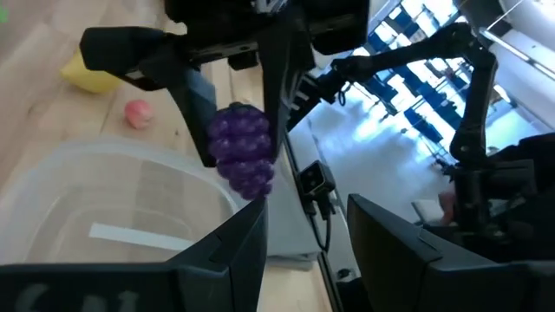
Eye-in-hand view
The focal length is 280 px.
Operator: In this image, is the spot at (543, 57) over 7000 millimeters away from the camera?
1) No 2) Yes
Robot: 1)
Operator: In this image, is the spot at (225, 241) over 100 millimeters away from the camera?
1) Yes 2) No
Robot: 2)
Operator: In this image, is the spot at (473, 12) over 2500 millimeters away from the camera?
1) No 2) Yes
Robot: 2)
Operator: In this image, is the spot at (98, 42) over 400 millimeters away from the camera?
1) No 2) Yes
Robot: 1)
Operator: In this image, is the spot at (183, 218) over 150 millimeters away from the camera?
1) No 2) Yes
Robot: 2)
